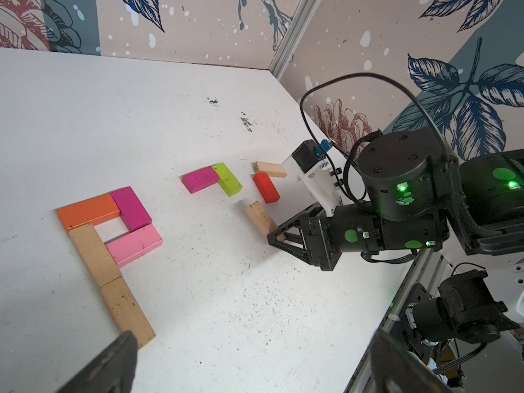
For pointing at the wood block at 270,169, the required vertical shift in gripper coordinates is down.
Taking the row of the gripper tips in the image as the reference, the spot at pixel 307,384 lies below it.
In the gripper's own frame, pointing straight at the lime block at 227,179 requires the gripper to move down.
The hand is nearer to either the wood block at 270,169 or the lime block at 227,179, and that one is the lime block.
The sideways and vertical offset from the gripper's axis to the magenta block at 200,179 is 8.6 cm left and 5.6 cm down.
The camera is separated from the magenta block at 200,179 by 40.2 cm.
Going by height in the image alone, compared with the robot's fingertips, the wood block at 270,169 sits higher.
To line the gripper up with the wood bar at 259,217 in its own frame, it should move 1.4 cm right and 10.8 cm down.
